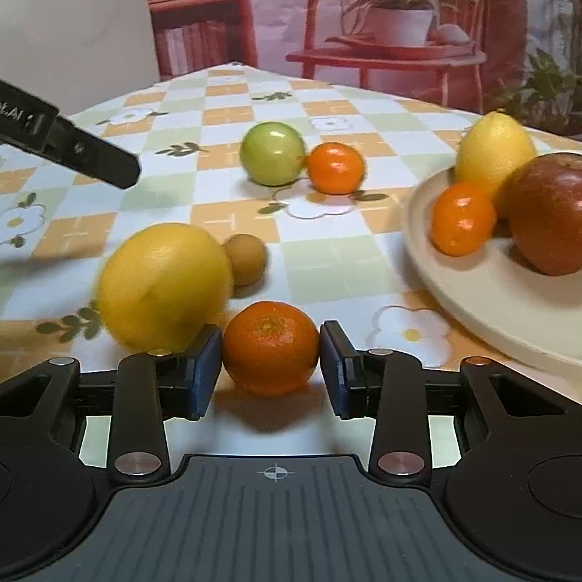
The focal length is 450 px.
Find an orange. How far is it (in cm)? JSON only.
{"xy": [269, 348], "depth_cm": 13.3}
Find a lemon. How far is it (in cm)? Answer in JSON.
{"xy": [165, 283], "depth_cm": 16.6}
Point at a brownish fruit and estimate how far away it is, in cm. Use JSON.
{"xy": [562, 201], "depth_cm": 17.6}
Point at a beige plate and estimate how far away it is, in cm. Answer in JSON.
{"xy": [576, 323], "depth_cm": 17.5}
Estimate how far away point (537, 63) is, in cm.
88.9
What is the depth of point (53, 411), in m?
0.07
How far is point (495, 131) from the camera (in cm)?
23.4
